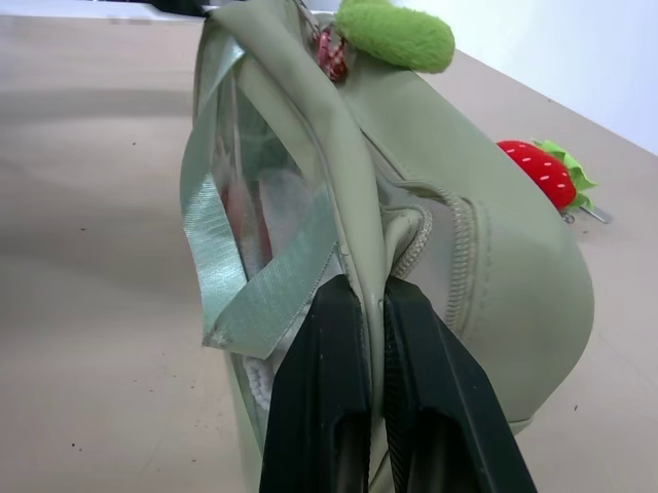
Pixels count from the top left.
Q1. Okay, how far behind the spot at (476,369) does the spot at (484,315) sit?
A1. The spot at (484,315) is 0.025 meters farther back.

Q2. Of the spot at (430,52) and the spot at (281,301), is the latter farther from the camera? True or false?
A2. false

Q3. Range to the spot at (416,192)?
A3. Estimated at 0.107 meters.

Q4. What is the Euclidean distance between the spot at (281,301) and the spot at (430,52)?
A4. About 0.113 meters.

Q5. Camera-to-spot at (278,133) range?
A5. Roughly 0.137 meters.

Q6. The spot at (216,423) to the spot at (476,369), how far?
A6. Roughly 0.165 meters.

